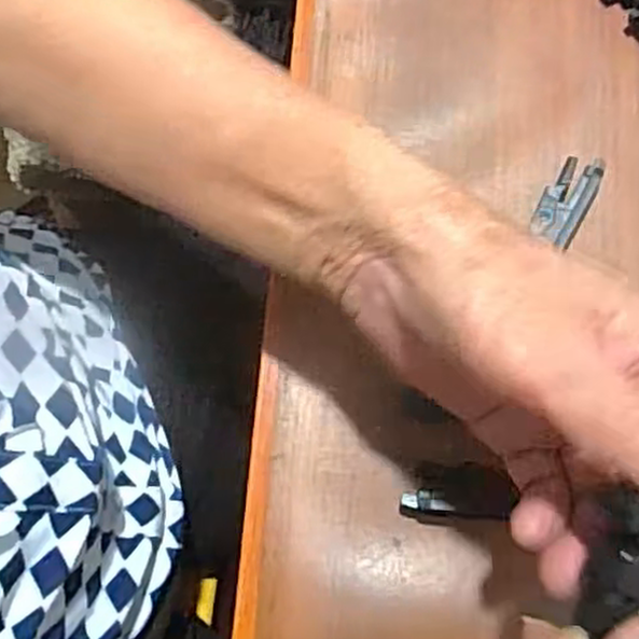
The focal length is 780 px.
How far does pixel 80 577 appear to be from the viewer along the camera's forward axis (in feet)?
1.112

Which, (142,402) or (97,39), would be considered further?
(142,402)

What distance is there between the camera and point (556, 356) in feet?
0.638

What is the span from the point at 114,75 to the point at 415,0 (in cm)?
16.4

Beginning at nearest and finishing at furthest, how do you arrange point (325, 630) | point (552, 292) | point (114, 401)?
point (552, 292) → point (325, 630) → point (114, 401)

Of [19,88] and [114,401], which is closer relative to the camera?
[19,88]

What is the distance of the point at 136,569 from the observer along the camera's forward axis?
373 mm

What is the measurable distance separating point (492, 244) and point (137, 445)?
0.802 ft

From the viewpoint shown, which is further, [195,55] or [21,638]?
[21,638]

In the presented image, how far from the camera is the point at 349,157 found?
228mm

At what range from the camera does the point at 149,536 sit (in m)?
0.379

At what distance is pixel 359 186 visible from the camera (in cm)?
22.5

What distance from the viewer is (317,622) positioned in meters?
0.299

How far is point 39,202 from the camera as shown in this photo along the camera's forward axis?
0.527 m

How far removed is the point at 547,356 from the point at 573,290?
2.2 cm

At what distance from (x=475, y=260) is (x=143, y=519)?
9.56 inches

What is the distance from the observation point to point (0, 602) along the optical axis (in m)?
0.297

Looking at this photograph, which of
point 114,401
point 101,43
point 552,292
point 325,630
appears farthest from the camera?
point 114,401

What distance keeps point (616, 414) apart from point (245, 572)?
0.177 m

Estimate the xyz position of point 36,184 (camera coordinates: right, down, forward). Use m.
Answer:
(-0.188, -0.090, 0.523)

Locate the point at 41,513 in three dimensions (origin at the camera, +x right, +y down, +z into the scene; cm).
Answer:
(-10.6, 7.4, 30.7)

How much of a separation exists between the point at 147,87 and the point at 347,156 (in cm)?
7.4

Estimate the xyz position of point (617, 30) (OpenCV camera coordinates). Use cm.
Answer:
(13.9, -13.4, 35.1)
